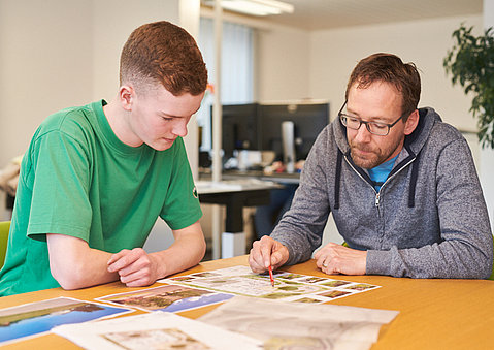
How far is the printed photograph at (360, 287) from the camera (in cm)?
126.7
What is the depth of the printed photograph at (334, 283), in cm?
129.6
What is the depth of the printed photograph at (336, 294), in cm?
118.6
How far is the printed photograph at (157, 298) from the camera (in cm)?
111.6
